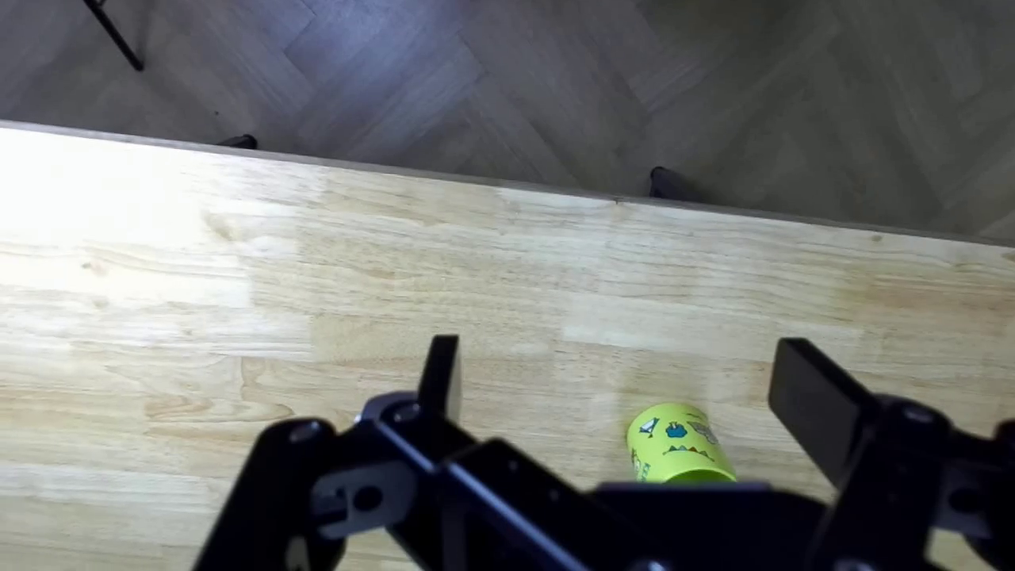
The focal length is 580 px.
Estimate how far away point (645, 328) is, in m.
0.541
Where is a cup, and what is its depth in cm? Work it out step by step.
Pixel: (675, 449)
Endpoints: (627, 442), (718, 442)
Size in pixels = 718 - 627 = 91 px
Real size ~ 8.5 cm
Distance from the camera = focal length * real size / size in pixels = 580 * 8.5 / 91 = 54.2 cm
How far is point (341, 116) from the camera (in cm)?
137.6
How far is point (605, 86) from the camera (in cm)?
135.5
